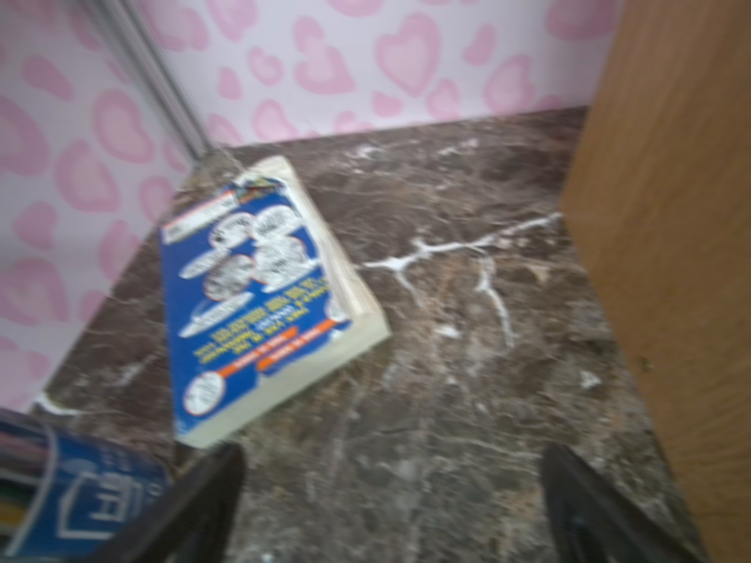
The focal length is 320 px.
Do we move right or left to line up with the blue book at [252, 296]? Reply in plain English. Left, that's it.
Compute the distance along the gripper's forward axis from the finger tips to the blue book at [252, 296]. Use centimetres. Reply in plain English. Close to 12.2 cm.
